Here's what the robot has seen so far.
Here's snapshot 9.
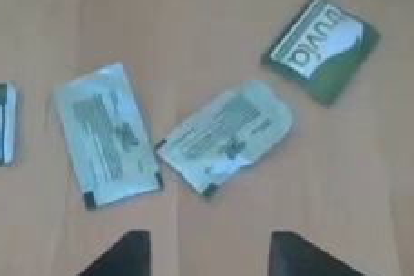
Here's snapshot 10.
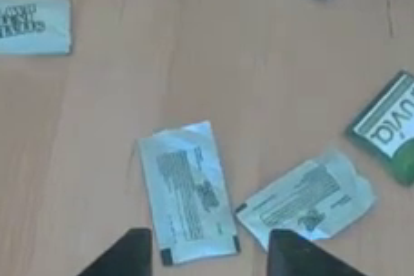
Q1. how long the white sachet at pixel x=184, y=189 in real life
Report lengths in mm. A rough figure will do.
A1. Around 61 mm long.

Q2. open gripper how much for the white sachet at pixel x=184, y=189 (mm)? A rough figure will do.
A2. I'd estimate 35 mm.

